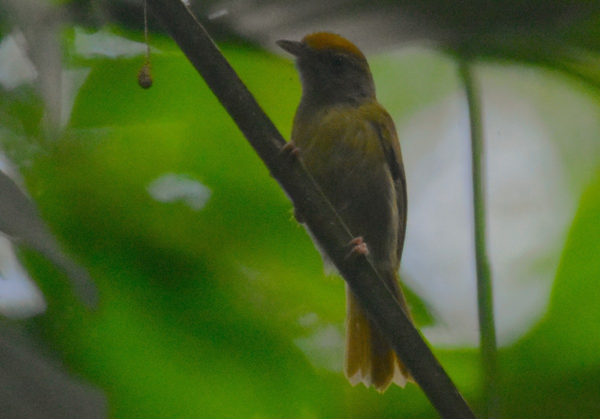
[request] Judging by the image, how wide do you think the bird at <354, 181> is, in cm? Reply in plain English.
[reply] 4.1 cm
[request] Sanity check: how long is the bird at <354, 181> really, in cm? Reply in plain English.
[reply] Roughly 13.2 cm at its longest.
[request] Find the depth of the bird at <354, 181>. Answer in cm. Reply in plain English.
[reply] It's roughly 32.3 cm from the lens.
